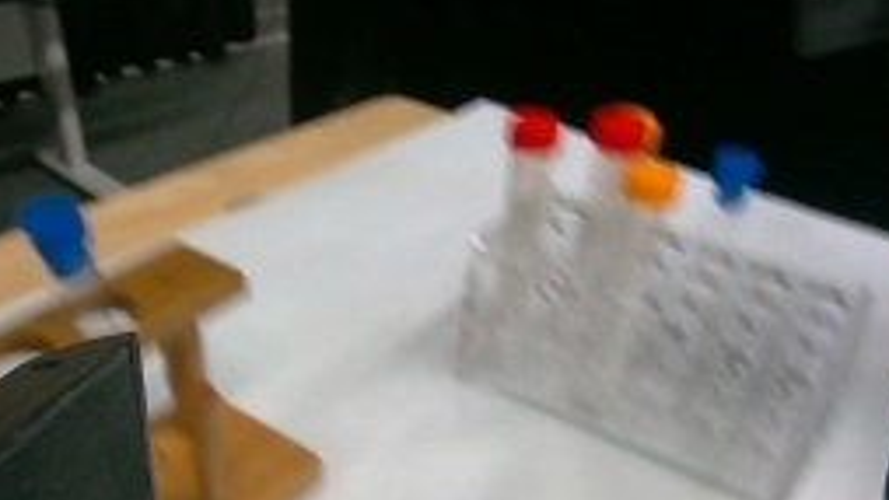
What would the blue cap at (47, 215) measure tip to tip? 22 millimeters
